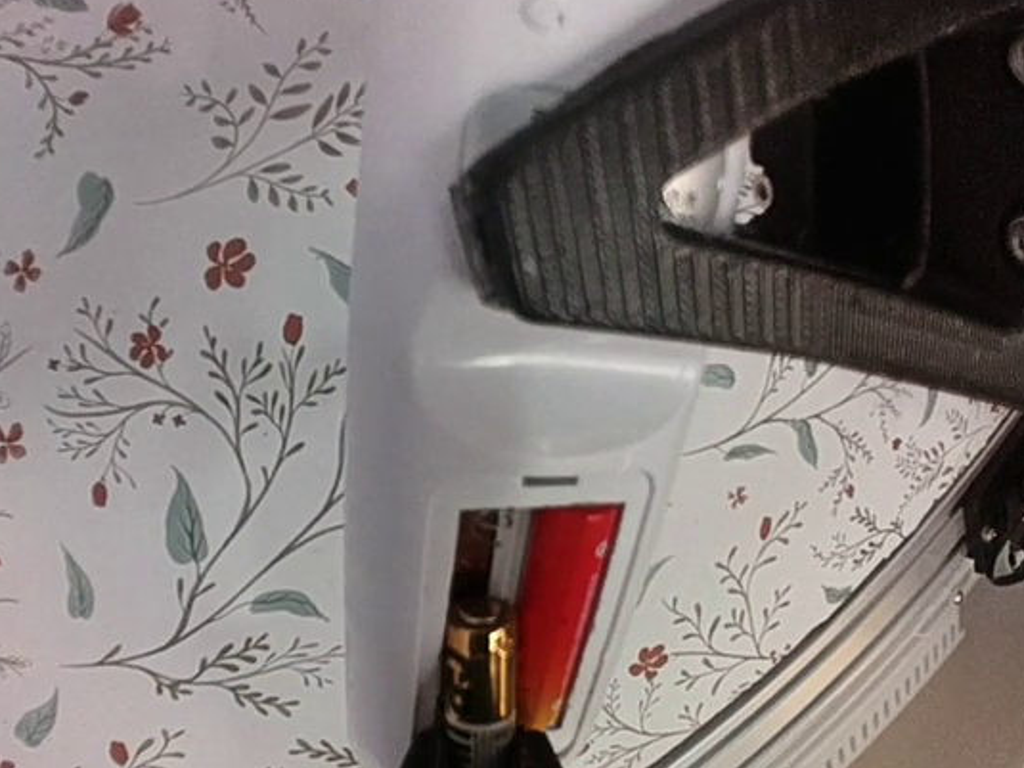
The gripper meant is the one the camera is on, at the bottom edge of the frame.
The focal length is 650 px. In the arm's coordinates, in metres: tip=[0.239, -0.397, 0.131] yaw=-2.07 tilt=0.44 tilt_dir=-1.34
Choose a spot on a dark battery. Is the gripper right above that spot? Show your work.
Dark battery: pixel (477, 657)
Spot straight below the gripper: (481, 761)
Offset right in the image ≈ -0.004 m
Offset up in the image ≈ 0.023 m
Image right, in the arm's axes = (cos(yaw), sin(yaw)) = (cos(-2.07), sin(-2.07)) = (-0.479, -0.878)
Image up, in the arm's axes = (-sin(yaw), cos(yaw)) = (0.878, -0.479)
Move = offset right × image right + offset up × image up = -0.004 × (-0.479, -0.878) + 0.023 × (0.878, -0.479) = (0.022, -0.008) m
New position = tip + move = (0.239, -0.397) + (0.022, -0.008) = (0.261, -0.405) m
Distance to move = √(0.022² + (-0.008)²) = 0.023 m
Lined up (within 0.02 m)? 0.023 ≥ 0.02, so no
